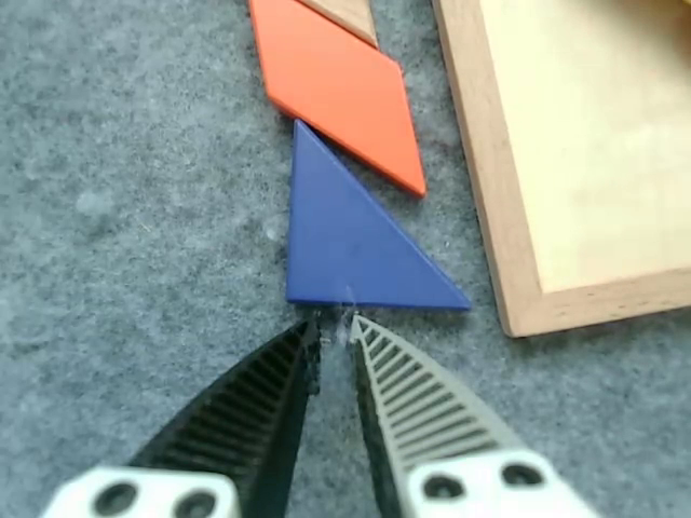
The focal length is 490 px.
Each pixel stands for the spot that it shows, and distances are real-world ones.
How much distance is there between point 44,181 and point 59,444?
7.3 cm

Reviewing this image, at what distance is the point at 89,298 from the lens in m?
0.14

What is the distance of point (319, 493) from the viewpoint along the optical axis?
131mm

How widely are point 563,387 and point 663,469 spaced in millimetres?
33

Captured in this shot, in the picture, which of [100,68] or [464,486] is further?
[100,68]

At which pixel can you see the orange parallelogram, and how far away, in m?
(340, 80), 0.126 m

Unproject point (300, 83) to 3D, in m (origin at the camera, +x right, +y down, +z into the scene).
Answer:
(-0.012, -0.045, 0.126)

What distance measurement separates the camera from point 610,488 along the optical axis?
12.5 centimetres

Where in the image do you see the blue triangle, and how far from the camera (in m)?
[350, 249], 0.123 m

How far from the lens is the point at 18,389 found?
13.6 centimetres

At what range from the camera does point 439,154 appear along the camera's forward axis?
0.13 m

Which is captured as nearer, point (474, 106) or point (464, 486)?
point (464, 486)

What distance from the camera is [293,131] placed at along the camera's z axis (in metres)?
0.14

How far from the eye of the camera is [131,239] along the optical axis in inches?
5.34

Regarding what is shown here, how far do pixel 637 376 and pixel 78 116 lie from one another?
0.17 m

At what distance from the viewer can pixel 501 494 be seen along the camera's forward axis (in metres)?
0.07

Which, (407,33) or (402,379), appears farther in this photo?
(407,33)

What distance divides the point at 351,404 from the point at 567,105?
0.320 feet

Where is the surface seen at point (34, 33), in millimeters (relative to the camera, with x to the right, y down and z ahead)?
(-90, -65, 140)
